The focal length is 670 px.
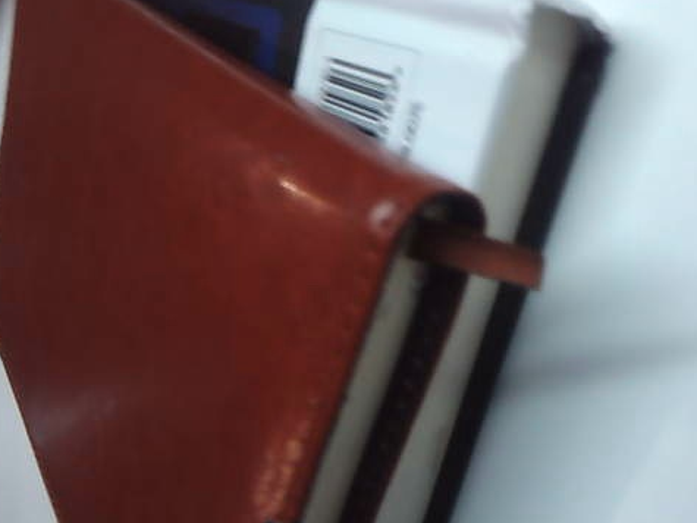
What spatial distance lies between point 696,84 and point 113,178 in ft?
0.414

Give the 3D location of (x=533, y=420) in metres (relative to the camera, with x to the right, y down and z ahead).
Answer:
(0.034, 0.030, 0.124)

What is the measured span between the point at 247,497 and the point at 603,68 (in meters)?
0.093

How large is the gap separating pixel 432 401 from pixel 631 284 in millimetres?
40

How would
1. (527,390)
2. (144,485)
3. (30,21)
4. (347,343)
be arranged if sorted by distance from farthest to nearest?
(30,21)
(144,485)
(527,390)
(347,343)

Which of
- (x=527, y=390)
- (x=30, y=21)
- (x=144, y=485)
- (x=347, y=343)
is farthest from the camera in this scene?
(x=30, y=21)

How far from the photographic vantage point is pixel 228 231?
0.119 m

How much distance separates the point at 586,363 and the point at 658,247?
2.3 cm

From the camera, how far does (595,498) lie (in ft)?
0.377

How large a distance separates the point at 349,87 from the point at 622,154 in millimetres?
50

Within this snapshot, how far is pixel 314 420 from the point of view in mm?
101

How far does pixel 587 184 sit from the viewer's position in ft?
0.377

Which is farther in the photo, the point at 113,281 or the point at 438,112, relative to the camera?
the point at 113,281

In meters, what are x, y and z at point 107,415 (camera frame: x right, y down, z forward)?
(-0.060, 0.038, 0.165)

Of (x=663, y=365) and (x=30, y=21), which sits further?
(x=30, y=21)

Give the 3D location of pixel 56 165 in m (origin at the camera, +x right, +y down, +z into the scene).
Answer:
(-0.088, -0.029, 0.201)

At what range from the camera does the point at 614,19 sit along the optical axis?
0.363ft

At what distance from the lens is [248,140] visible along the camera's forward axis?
11.5 cm

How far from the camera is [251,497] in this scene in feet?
0.366

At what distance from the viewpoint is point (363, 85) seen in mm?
123

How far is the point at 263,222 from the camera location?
0.362 feet

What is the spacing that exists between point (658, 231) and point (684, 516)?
0.044 metres
